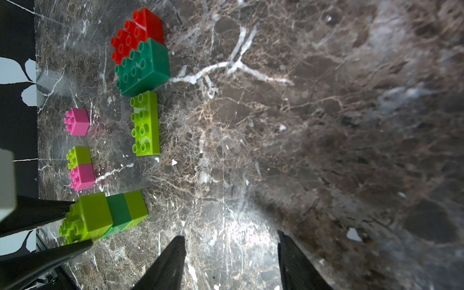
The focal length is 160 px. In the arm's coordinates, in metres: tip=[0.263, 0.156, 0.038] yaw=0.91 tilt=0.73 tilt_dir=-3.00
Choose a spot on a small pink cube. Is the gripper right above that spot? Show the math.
Small pink cube: at (78, 122)
Where the gripper would land: (252, 223)
Error right in the picture: about -0.305 m
Error up in the picture: about 0.092 m
Picture right, in the arm's axes = (cos(yaw), sin(yaw)) = (cos(0.91), sin(0.91)) = (0.614, 0.790)
Picture up, in the arm's axes = (-sin(yaw), cos(yaw)) = (-0.790, 0.614)
Move = error right * picture right + error up * picture up = -0.305 * (0.614, 0.790) + 0.092 * (-0.790, 0.614) = (-0.260, -0.184) m
New position = tip + move = (0.263, 0.156) + (-0.260, -0.184) = (0.003, -0.028) m
Length of the move = sqrt((-0.260)^2 + (-0.184)^2) = 0.319 m
Lined up (within 0.02 m)? 0.319 >= 0.02, so no
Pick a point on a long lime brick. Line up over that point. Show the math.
Long lime brick: at (87, 221)
Where the gripper would land: (252, 223)
Error right in the picture: about -0.126 m
Error up in the picture: about -0.008 m
Picture right, in the arm's axes = (cos(yaw), sin(yaw)) = (cos(0.91), sin(0.91)) = (0.614, 0.790)
Picture up, in the arm's axes = (-sin(yaw), cos(yaw)) = (-0.790, 0.614)
Move = error right * picture right + error up * picture up = -0.126 * (0.614, 0.790) + (-0.008) * (-0.790, 0.614) = (-0.071, -0.104) m
New position = tip + move = (0.263, 0.156) + (-0.071, -0.104) = (0.192, 0.052) m
Length of the move = sqrt((-0.071)^2 + (-0.104)^2) = 0.126 m
Lined up before moving (within 0.02 m)? 0.126 >= 0.02, so no
